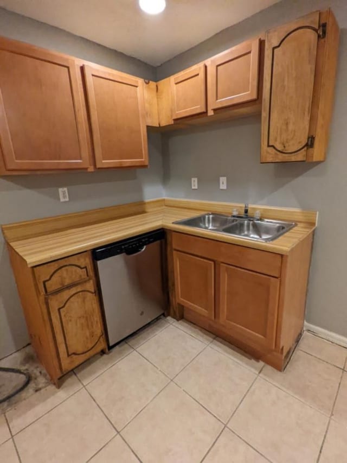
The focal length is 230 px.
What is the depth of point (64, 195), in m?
1.873
